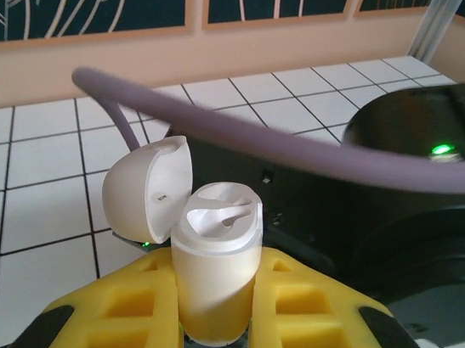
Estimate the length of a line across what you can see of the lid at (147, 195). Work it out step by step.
Physical span ≈ 2.4 cm
Edge pixels: (147, 145), (147, 241)
Apparent span = 241 - 145 = 96 px
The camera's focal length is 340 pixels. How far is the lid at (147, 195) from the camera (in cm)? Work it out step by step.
Distance from the camera = focal length × physical span / apparent span = 340 × 2.4 / 96 = 8.5 cm
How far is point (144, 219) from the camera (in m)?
0.080
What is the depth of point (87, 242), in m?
0.384
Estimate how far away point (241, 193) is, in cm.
8.5
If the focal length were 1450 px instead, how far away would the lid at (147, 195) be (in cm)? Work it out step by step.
Distance from the camera = focal length × physical span / apparent span = 1450 × 2.4 / 96 = 36.2 cm
